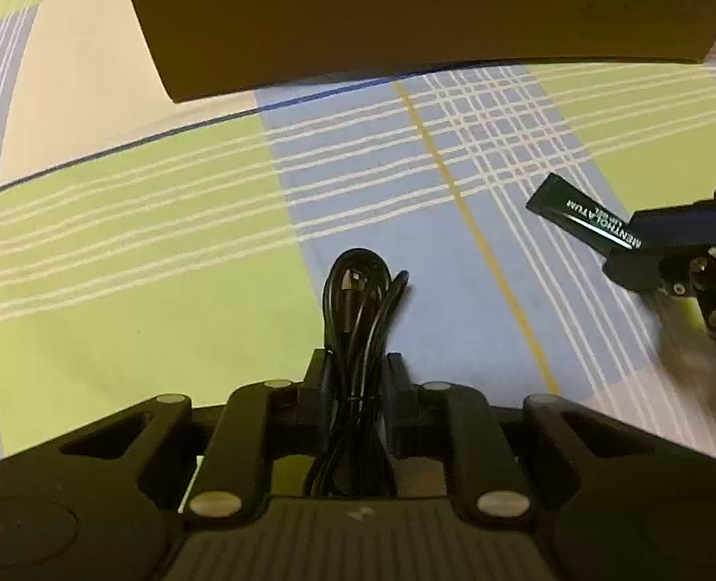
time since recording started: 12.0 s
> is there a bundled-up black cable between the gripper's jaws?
yes, a bundled black cable is between the jaws.
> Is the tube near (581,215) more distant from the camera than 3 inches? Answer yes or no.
yes
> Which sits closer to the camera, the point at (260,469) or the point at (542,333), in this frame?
the point at (260,469)
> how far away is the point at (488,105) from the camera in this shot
8.9 inches
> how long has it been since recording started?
it's been 12.0 s since recording started.
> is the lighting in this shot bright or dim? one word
dim
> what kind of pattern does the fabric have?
it has a plaid pattern of coloured blocks crossed by thin lines.
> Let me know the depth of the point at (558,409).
3.6 inches
